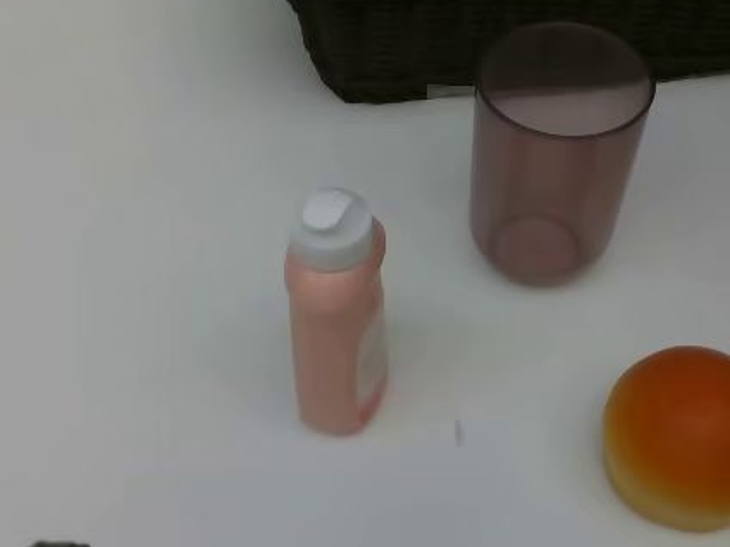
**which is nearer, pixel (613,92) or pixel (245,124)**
pixel (613,92)

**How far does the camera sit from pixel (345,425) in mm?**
410

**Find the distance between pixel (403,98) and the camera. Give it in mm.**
539

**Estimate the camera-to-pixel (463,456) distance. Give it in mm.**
410

